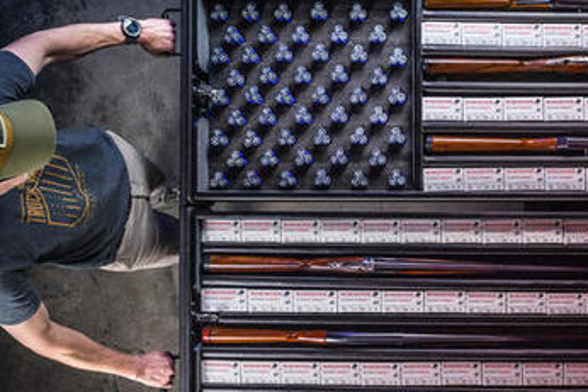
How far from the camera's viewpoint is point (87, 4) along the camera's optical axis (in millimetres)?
3583

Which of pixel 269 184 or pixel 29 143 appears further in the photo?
pixel 269 184

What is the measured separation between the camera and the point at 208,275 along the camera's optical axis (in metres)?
2.41

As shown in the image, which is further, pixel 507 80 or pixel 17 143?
pixel 507 80

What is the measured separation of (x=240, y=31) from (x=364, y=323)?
133 centimetres

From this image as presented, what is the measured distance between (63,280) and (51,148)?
5.77 ft

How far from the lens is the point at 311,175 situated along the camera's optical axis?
241 cm

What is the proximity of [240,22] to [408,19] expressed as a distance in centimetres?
71

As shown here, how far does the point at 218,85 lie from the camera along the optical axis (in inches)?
97.5

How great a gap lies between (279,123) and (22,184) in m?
0.95

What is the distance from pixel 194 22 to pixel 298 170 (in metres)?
0.72

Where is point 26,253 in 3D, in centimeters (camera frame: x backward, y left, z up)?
(-223, 94, -21)

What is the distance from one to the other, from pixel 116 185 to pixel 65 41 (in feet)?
2.00

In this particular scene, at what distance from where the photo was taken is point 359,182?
2.34 meters

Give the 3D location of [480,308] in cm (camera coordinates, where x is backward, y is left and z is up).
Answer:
(-221, -76, -46)

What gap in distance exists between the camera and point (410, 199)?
2.23 metres

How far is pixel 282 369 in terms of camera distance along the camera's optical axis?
7.74 ft

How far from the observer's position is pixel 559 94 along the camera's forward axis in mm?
2161

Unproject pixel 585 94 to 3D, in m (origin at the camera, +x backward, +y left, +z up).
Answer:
(-2.14, -1.18, 0.41)

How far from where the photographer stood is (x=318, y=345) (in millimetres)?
2347
